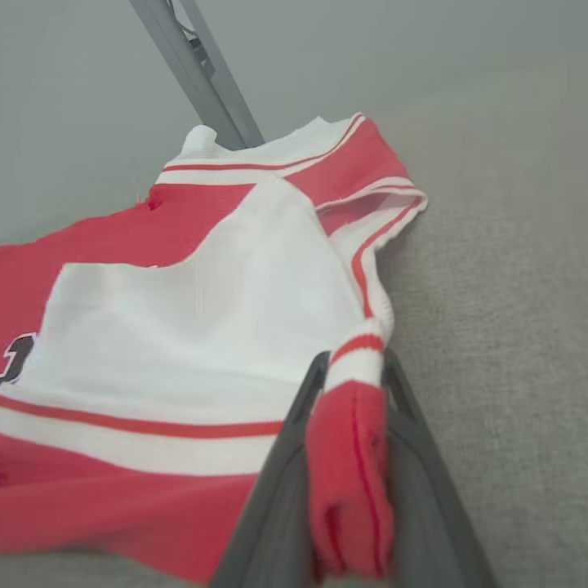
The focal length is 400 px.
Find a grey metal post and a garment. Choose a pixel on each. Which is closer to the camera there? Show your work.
Grey metal post: pixel (195, 64), depth ≈ 52.9 cm
Garment: pixel (195, 327), depth ≈ 16.4 cm
Depths: 16.4 < 52.9
Closer: garment
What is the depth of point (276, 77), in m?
0.54
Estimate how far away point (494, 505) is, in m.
0.11
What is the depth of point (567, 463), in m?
0.11
